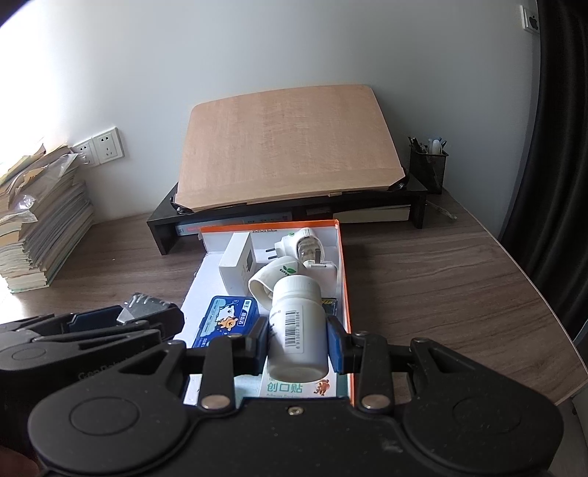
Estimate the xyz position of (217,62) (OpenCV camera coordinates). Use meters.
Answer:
(-0.165, -0.418, 0.460)

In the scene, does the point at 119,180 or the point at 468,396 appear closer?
the point at 468,396

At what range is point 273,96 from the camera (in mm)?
497

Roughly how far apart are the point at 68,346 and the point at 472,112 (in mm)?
807

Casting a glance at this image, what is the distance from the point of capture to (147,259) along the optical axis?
48.2cm

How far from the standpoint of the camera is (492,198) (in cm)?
66.6

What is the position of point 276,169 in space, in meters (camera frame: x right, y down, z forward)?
(-0.030, -0.148, 0.443)

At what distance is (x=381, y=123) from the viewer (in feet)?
1.51

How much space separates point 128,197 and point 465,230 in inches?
31.92

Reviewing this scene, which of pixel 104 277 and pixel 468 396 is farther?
pixel 104 277

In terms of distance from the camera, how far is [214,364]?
7.5 centimetres

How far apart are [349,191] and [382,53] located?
35.9 cm

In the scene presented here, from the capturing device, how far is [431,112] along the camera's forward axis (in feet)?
1.73

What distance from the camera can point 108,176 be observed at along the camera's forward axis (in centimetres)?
59.7

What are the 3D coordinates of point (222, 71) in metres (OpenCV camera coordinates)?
(-0.153, -0.398, 0.474)

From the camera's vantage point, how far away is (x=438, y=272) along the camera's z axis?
1.220 ft

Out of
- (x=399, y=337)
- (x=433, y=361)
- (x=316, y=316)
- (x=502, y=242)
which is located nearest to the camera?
(x=433, y=361)

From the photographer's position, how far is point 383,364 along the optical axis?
0.07m

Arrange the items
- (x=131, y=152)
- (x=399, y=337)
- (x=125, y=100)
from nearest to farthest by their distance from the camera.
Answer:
(x=399, y=337) → (x=125, y=100) → (x=131, y=152)

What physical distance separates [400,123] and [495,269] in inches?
15.37

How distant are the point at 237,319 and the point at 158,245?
274mm

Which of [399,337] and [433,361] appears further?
[399,337]

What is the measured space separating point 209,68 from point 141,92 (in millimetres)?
175
